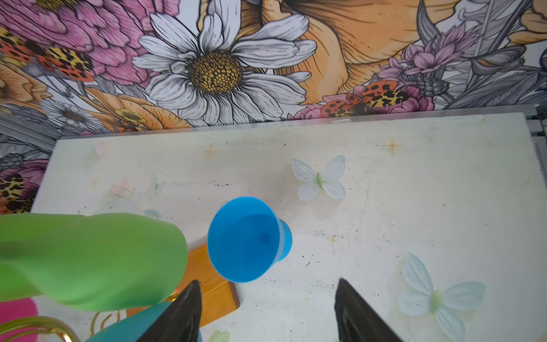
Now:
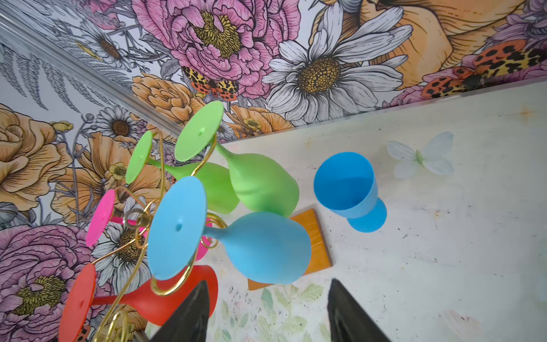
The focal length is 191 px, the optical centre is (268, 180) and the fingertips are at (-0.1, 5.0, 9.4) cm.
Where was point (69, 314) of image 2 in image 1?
out of view
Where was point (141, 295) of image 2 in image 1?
out of view
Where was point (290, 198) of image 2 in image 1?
[173, 268]
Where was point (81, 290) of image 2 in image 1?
out of view
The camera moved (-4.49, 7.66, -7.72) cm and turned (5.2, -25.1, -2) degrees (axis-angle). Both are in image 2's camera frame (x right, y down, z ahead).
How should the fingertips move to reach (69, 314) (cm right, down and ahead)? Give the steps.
Match in image 1: out of view, so can't triangulate
Depth ≈ 21.5 cm
Right of the camera ≈ -22.4 cm
Down from the camera ≈ 14.0 cm
From the fingertips = (right, down, depth) - fingertips = (-22.4, 14.0, 21.5) - (-0.1, 5.0, 9.4) = (-22.3, 9.0, 12.1) cm
Would the fingertips close on that exact spot? no
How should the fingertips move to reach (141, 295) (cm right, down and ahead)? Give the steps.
Match in image 1: out of view, so can't triangulate
Depth ≈ 25.4 cm
Right of the camera ≈ -16.8 cm
Down from the camera ≈ 14.2 cm
From the fingertips = (right, down, depth) - fingertips = (-16.8, 14.2, 25.4) - (-0.1, 5.0, 9.4) = (-16.7, 9.2, 16.0) cm
Would the fingertips close on that exact spot? no
